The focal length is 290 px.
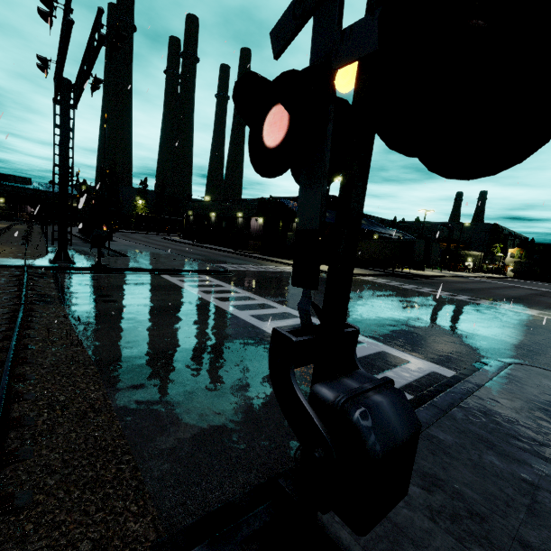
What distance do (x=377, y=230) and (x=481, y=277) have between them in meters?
26.8

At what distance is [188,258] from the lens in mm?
24704

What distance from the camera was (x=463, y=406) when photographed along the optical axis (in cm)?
525

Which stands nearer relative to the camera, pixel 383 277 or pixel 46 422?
pixel 46 422

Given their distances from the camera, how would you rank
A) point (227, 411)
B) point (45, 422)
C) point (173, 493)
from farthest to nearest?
point (227, 411) → point (45, 422) → point (173, 493)

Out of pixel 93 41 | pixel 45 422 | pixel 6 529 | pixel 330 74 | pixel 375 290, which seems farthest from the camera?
pixel 375 290

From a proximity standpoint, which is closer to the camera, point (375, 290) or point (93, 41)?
point (93, 41)

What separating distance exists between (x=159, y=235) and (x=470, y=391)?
75323mm

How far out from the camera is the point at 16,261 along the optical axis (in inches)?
549

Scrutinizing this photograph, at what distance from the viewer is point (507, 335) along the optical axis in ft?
40.1

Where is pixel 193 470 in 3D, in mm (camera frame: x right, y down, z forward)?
(-986, 2338, 3430)

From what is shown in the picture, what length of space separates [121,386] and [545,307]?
2932cm

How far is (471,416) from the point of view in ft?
16.2

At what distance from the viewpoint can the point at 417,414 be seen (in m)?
4.74

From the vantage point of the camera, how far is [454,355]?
8755 millimetres

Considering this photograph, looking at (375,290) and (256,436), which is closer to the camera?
(256,436)

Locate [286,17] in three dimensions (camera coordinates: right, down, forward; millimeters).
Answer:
(83, -2003, 2260)

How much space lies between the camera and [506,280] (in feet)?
194

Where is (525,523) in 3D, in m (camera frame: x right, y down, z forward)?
(2.57, 2.56, 2.99)

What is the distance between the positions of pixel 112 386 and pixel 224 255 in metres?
30.9

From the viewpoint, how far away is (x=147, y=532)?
261cm

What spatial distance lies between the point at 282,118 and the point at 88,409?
4643 millimetres

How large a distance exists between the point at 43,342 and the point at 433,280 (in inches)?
1491
